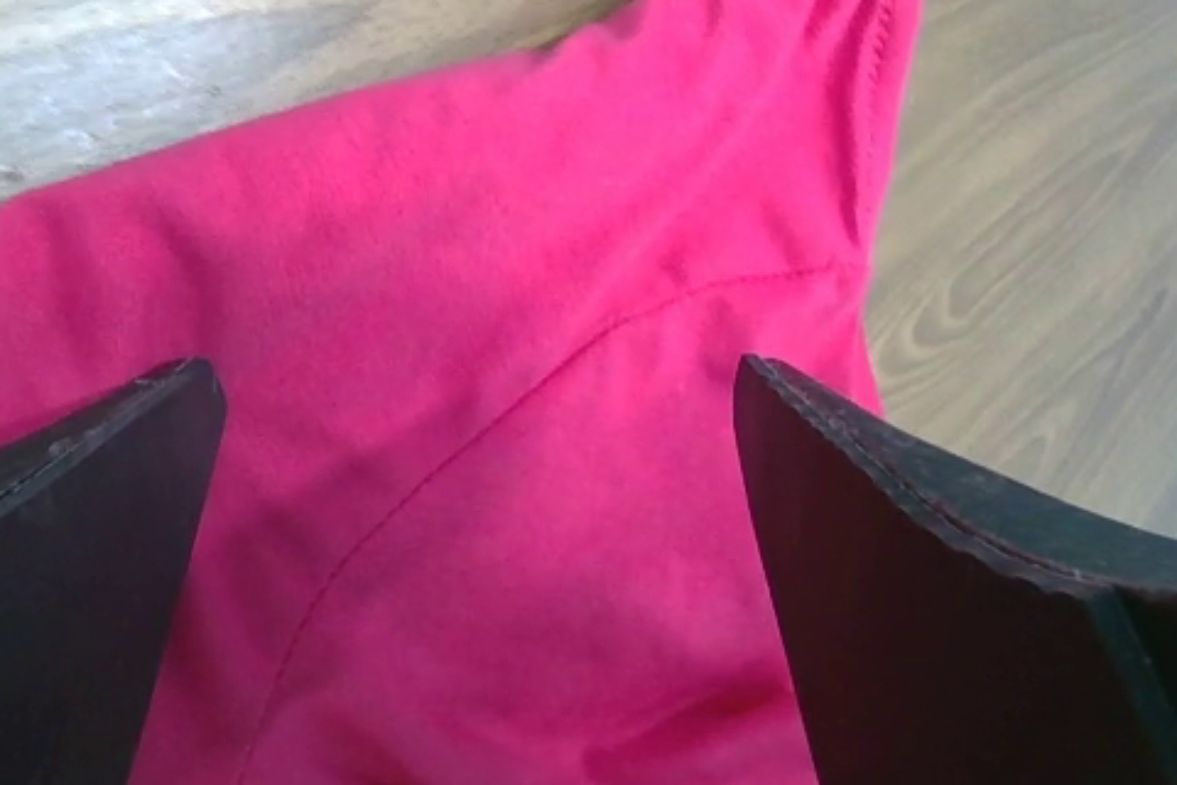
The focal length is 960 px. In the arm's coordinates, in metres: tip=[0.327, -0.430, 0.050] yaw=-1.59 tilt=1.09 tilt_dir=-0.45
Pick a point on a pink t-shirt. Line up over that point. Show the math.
Pink t-shirt: at (474, 290)
Where the gripper would land: (394, 372)
Error right in the image ≈ 0.016 m
Error up in the image ≈ 0.014 m
Image right, in the arm's axes = (cos(yaw), sin(yaw)) = (cos(-1.59), sin(-1.59)) = (-0.019, -1.000)
Image up, in the arm's axes = (-sin(yaw), cos(yaw)) = (1.000, -0.019)
Move = error right · image right + error up · image up = 0.016 · (-0.019, -1.000) + 0.014 · (1.000, -0.019) = (0.014, -0.016) m
Target = tip + move = (0.327, -0.430) + (0.014, -0.016) = (0.341, -0.446) m
Distance to move = √(0.014² + (-0.016)²) = 0.021 m
Lined up to begin with (within 0.02 m)? 0.021 ≥ 0.02, so no
